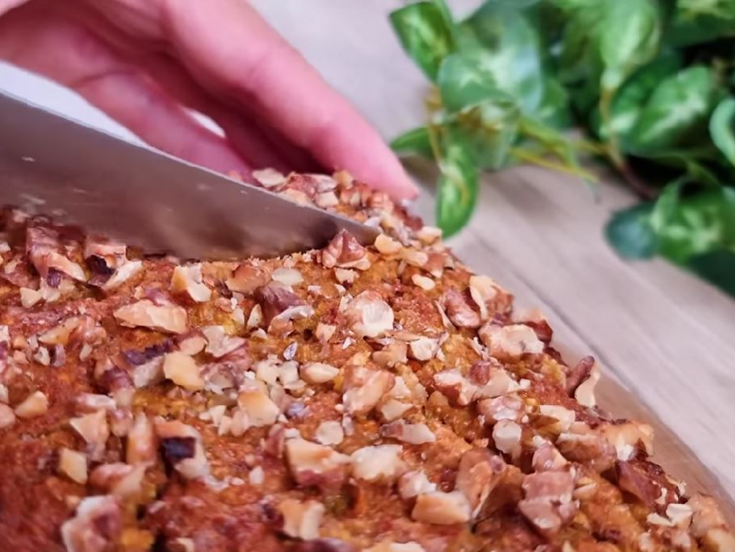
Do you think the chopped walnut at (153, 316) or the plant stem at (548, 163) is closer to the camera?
The chopped walnut.
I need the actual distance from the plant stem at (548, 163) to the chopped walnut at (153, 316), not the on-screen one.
Approx. 6.7 in.
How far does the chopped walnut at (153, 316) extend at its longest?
Approx. 0.5 in.
